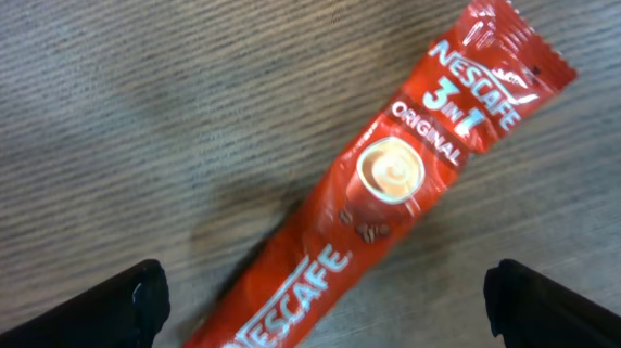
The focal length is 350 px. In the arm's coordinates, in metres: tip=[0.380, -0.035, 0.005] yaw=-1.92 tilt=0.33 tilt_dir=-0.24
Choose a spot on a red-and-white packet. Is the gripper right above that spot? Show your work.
Red-and-white packet: pixel (489, 73)
Where the gripper would land: (328, 276)
Error right in the picture ≈ 0.038 m
Error up in the picture ≈ 0.055 m
Picture right, in the arm's axes = (cos(yaw), sin(yaw)) = (cos(-1.92), sin(-1.92)) = (-0.342, -0.940)
Picture up, in the arm's axes = (-sin(yaw), cos(yaw)) = (0.940, -0.342)
Move = error right · picture right + error up · picture up = 0.038 · (-0.342, -0.940) + 0.055 · (0.940, -0.342) = (0.039, -0.055) m
New position = tip + move = (0.380, -0.035) + (0.039, -0.055) = (0.419, -0.090) m
Distance to move = √(0.039² + (-0.055)²) = 0.067 m
Lined up (within 0.02 m)? 0.067 ≥ 0.02, so no
